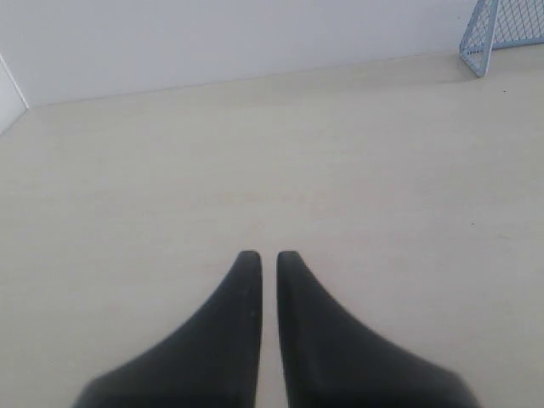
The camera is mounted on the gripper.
camera distance the spot at (x=77, y=301) minus the spot at (x=206, y=350) (inches) = 11.2
which farther the spot at (x=244, y=32) or the spot at (x=441, y=232) = spot at (x=244, y=32)
the spot at (x=514, y=237) z-depth (inches) = 13.2
farther item, the spot at (x=394, y=203) vs the spot at (x=331, y=145) = spot at (x=331, y=145)
estimated 3D distance, the spot at (x=441, y=232) to the spot at (x=77, y=301) (inches) = 12.2
point-to-point distance the spot at (x=394, y=203)–the spot at (x=206, y=350) (inches) = 13.5
the spot at (x=331, y=145)–the spot at (x=244, y=32) distance (inches) = 10.5
